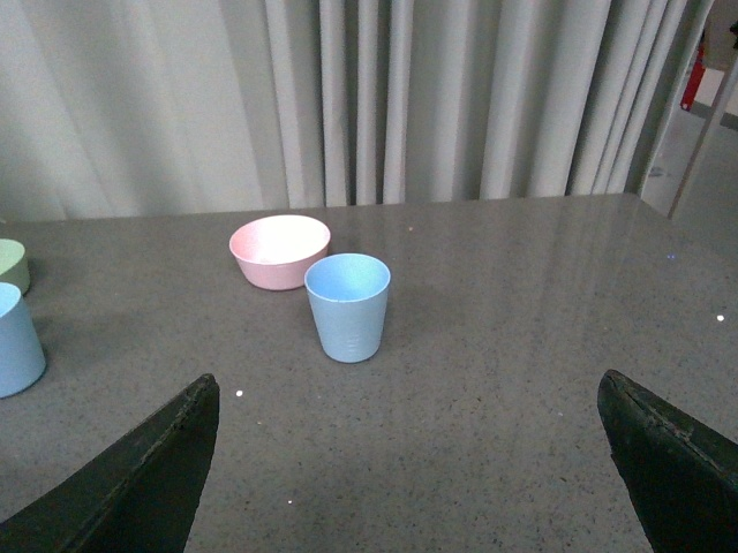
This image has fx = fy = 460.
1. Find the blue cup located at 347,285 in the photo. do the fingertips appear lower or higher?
The fingertips are lower in the photo.
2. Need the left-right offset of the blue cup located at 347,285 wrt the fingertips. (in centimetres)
About 3.0 centimetres to the left.
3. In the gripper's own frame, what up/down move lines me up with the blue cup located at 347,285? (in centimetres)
Go 15.8 centimetres down.
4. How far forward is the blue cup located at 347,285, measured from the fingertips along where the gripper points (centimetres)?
31.2 centimetres along the approach axis.
